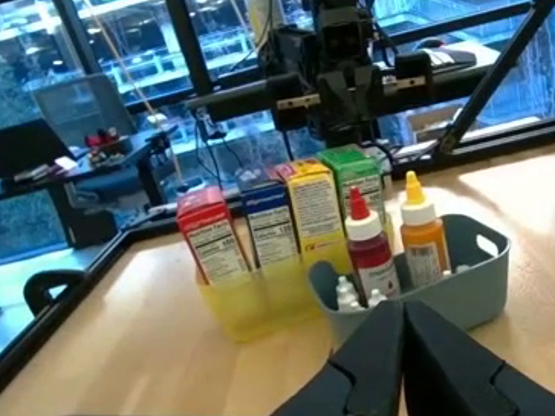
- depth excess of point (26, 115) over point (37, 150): 147.5 centimetres.
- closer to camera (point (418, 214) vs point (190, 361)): Point (418, 214).
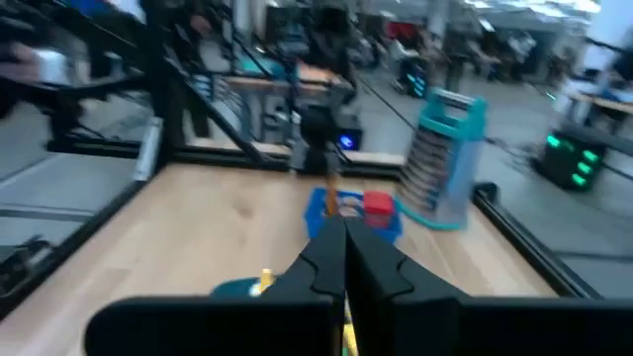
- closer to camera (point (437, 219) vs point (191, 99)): Point (437, 219).
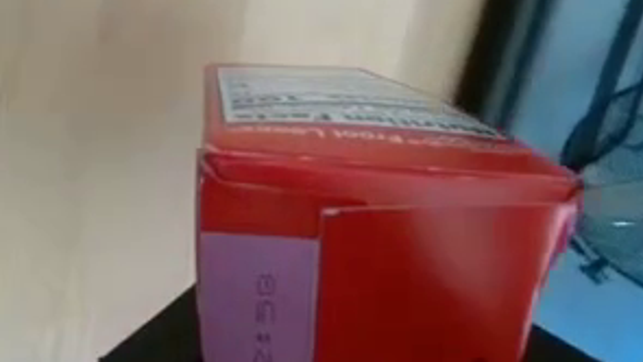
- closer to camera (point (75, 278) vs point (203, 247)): Point (203, 247).
